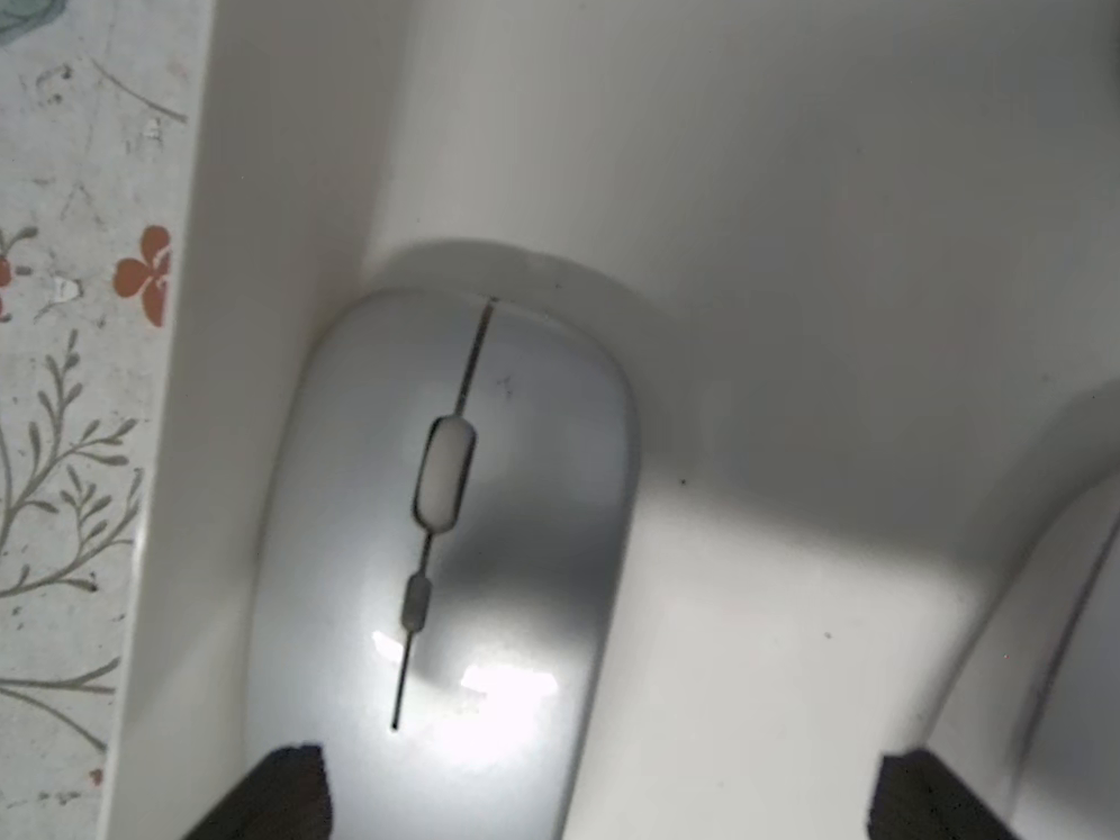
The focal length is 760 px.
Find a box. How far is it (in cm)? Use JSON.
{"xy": [788, 46], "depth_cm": 11.2}
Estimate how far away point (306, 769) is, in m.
0.086
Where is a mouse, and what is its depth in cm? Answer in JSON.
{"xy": [449, 584], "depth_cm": 11.2}
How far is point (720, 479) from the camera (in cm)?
12.7
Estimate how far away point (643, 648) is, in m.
0.136
